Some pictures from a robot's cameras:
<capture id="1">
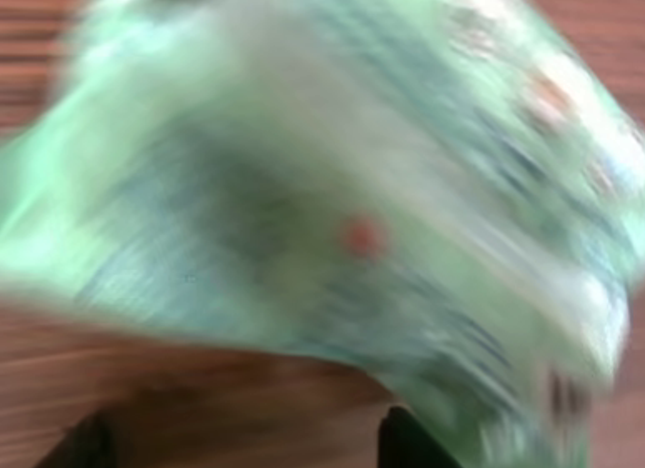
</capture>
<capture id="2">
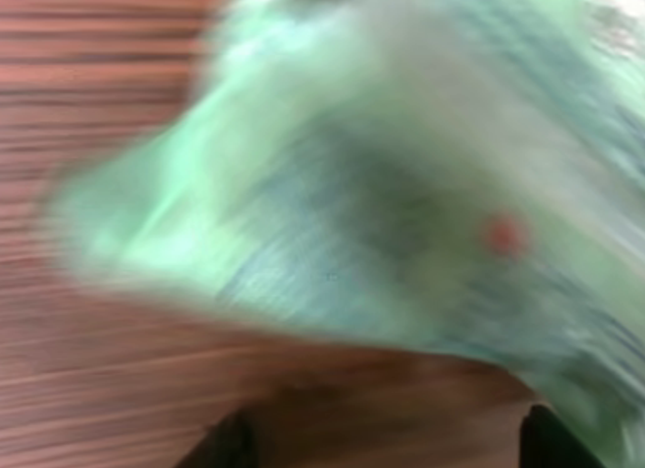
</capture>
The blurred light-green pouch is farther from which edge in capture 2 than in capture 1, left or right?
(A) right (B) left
(B) left
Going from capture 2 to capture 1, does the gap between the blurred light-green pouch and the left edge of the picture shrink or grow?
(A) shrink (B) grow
(A) shrink
